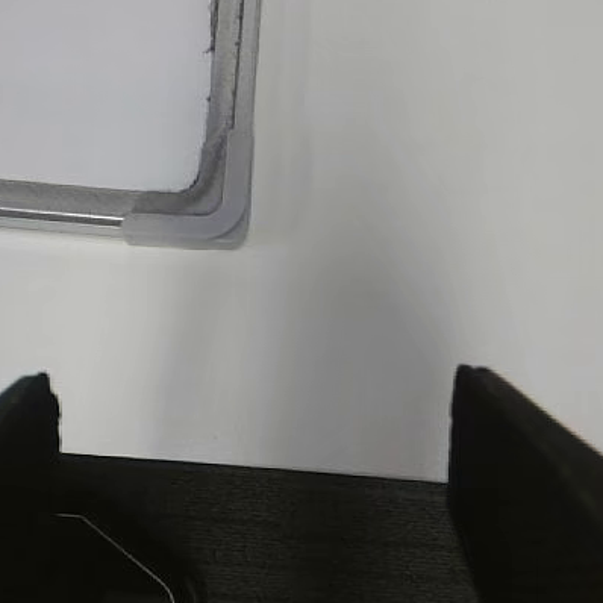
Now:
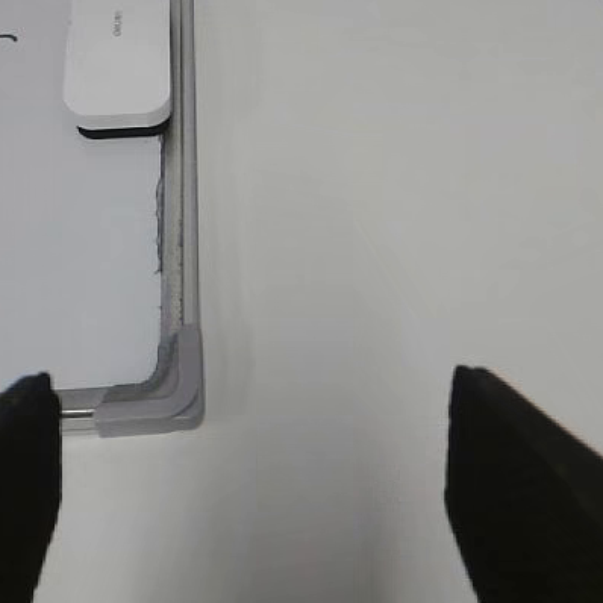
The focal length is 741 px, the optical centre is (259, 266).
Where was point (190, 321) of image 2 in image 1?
[242, 124]
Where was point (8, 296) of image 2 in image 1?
[26, 58]
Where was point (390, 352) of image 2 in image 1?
[473, 187]
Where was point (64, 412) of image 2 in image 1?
[88, 216]
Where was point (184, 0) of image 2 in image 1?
out of view
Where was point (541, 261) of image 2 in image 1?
out of view
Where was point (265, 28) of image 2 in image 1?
out of view
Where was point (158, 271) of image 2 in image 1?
[209, 51]
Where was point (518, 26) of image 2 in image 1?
out of view
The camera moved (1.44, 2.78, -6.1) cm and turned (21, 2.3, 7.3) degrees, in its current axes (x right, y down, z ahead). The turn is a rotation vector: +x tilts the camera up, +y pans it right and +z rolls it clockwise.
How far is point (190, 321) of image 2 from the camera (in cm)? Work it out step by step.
In image 1: (242, 124)
Lens distortion: small
Without the rotation = (242, 124) rotated by (-21, -2.3, -7.3) degrees = (212, 403)
Shift in y = 403 - 321 = 82 px
Pixels from centre = 403 - 266 = 137 px
Depth = (focal length * move down - pixels from centre * move ahead) / shift = (741 * 2.78 - 137 * (-6.1)) / 82 = (2059.98 - (-835.7)) / 82 = 2895.68 / 82 = 35.3 cm
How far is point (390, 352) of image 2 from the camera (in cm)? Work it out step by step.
In image 1: (473, 187)
Lens distortion: small
Without the rotation = (473, 187) rotated by (-21, -2.3, -7.3) degrees = (451, 436)
Shift in y = 436 - 352 = 84 px
Pixels from centre = 436 - 266 = 170 px
Depth = (focal length * move down - pixels from centre * move ahead) / shift = (741 * 2.78 - 170 * (-6.1)) / 84 = (2059.98 - (-1037)) / 84 = 3096.98 / 84 = 36.9 cm
